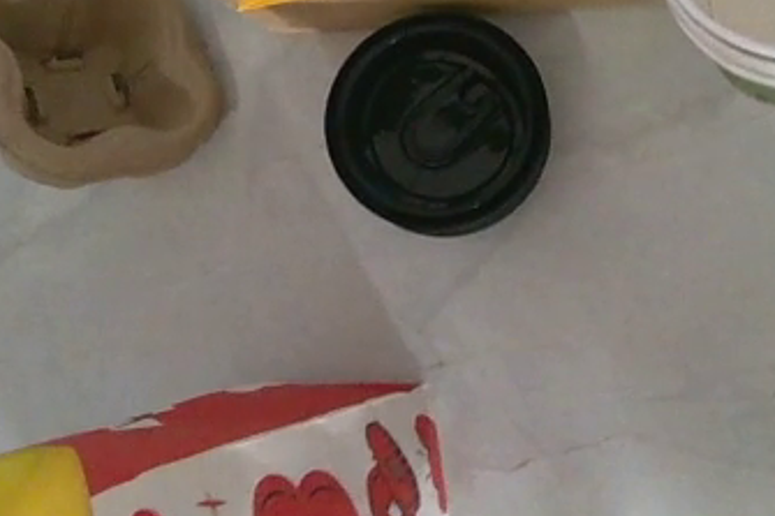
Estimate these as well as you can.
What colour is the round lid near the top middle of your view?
The lid is black.
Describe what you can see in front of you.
A round plastic lid lies on a pale grey surface, with part of a moulded cardboard tray to its left and the rim of a round white item at the top right. A red and white printed package pokes in at the bottom, next to something yellow in the corner. Another yellowish item is partly visible along the top edge.
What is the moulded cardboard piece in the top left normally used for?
It is normally used for holding drink cups so they don't tip over while being carried.
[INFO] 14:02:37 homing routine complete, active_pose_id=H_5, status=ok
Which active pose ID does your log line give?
The active pose ID is H_5.
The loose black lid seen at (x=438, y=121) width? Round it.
9 centimetres
